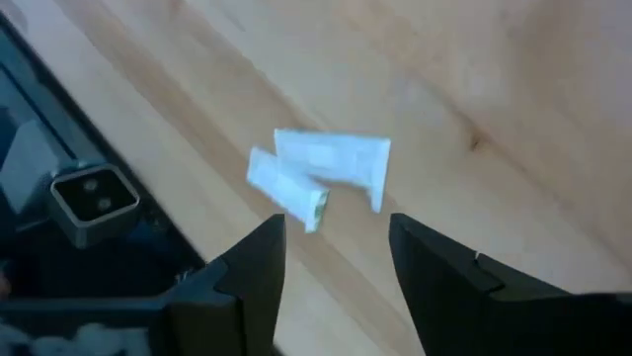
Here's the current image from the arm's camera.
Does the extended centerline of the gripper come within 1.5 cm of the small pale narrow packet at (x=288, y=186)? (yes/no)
no
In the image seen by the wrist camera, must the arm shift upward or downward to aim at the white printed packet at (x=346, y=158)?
up
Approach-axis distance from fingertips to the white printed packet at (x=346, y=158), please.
approximately 4.7 cm
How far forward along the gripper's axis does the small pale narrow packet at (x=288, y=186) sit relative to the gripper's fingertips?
approximately 6.3 cm
